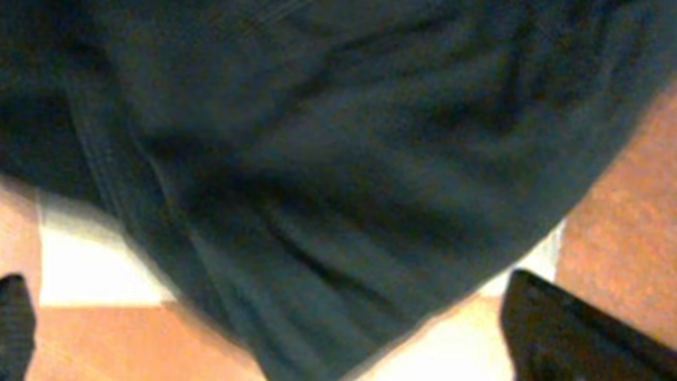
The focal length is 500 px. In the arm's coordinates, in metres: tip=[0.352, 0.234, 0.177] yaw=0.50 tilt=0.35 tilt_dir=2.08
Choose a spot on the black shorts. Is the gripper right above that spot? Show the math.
Black shorts: pixel (362, 78)
Spot straight below the gripper: (271, 150)
Error right in the picture ≈ 0.050 m
Error up in the picture ≈ 0.040 m
Picture right, in the arm's axes = (cos(yaw), sin(yaw)) = (cos(0.50), sin(0.50)) = (0.878, 0.479)
Picture up, in the arm's axes = (-sin(yaw), cos(yaw)) = (-0.479, 0.878)
Move = error right × picture right + error up × picture up = 0.050 × (0.878, 0.479) + 0.040 × (-0.479, 0.878) = (0.025, 0.059) m
Goal = tip + move = (0.352, 0.234) + (0.025, 0.059) = (0.377, 0.293) m
Distance to move = √(0.025² + 0.059²) = 0.064 m
Lined up (within 0.02 m)? 0.064 ≥ 0.02, so no
